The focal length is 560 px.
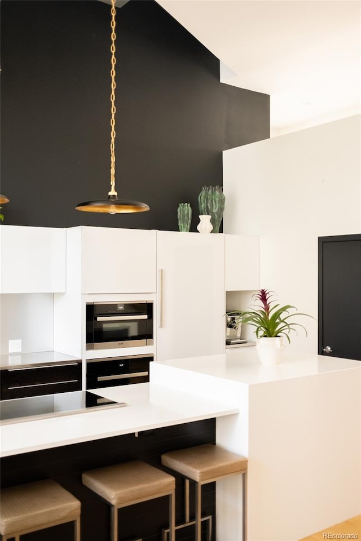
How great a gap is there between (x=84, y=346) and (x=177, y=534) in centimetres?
182

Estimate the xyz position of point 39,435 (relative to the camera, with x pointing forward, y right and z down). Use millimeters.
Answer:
(2254, -573, 669)

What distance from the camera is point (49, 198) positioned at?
4.73 m

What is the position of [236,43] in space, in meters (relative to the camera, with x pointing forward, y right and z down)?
(4.71, 0.47, -1.93)

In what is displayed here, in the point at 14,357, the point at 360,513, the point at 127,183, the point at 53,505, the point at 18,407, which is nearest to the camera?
the point at 53,505

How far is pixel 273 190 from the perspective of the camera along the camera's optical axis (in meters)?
5.34

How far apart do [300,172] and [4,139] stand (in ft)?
8.47

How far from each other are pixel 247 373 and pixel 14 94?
119 inches

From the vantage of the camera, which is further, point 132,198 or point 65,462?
point 132,198

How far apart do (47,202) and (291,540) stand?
3.18 m

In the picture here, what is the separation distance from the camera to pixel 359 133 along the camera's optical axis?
452cm

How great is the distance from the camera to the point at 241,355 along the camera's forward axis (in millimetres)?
3809

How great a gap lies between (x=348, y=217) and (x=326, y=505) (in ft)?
7.77

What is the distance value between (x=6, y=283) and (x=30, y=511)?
90.9 inches

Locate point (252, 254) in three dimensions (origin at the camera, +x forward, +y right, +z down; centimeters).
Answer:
(546, 71, -16)

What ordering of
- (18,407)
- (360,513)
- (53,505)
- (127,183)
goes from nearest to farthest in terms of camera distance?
(53,505) → (18,407) → (360,513) → (127,183)

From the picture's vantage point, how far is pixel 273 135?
7.21 meters

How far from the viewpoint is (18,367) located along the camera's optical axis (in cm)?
406

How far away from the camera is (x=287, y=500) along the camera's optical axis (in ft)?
9.73

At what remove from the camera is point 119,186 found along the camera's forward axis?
5.18 meters

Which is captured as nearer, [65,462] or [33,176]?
[65,462]

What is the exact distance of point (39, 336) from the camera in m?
4.69

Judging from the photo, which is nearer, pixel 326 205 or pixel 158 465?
pixel 158 465
